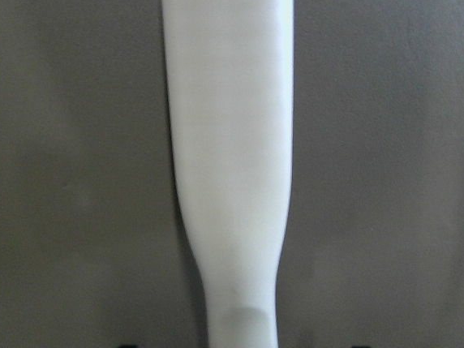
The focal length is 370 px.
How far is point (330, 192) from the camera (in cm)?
18.7
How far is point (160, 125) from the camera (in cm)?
17.6
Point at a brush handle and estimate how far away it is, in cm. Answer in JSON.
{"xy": [228, 6], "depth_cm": 15.1}
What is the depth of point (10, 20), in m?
0.164
